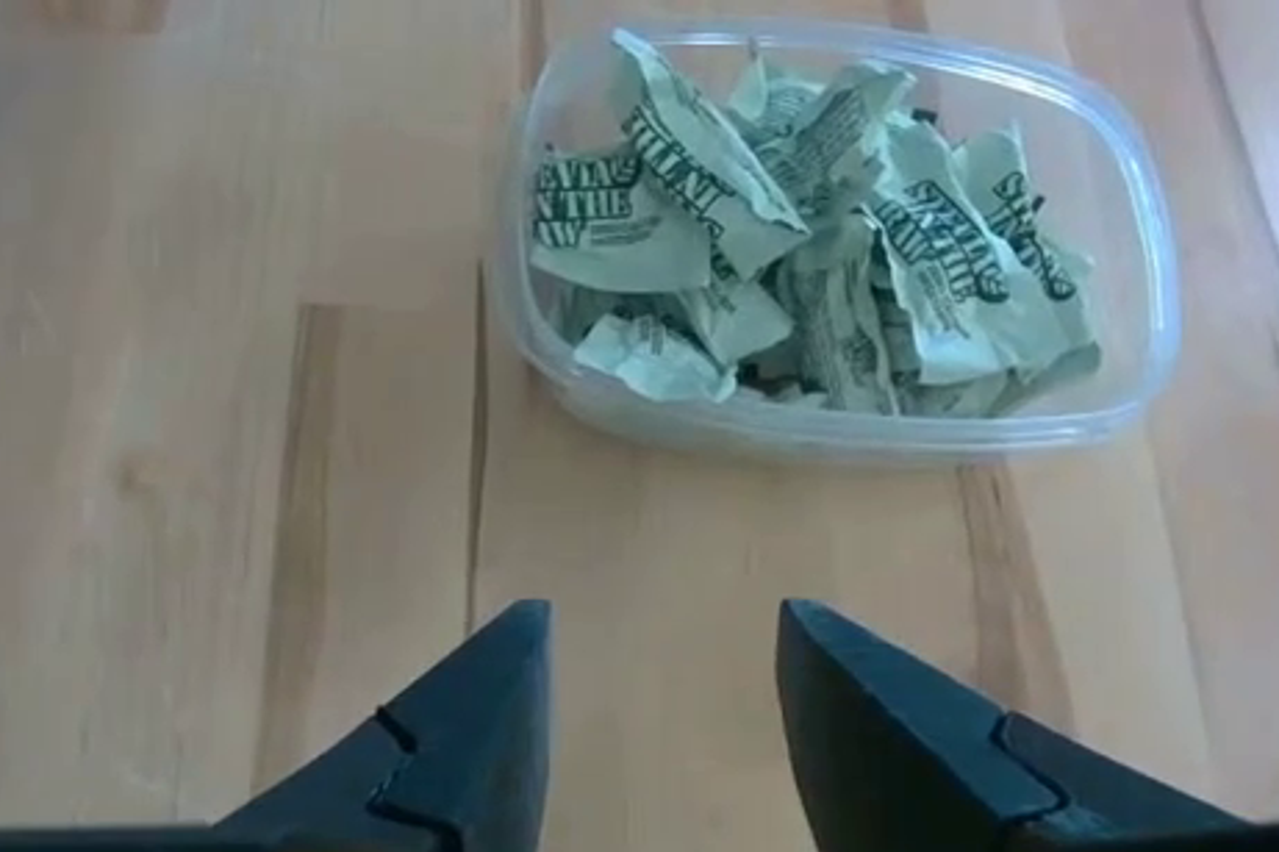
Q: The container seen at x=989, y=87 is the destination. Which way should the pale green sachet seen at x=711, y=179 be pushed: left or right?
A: right
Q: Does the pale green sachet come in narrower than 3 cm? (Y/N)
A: Y
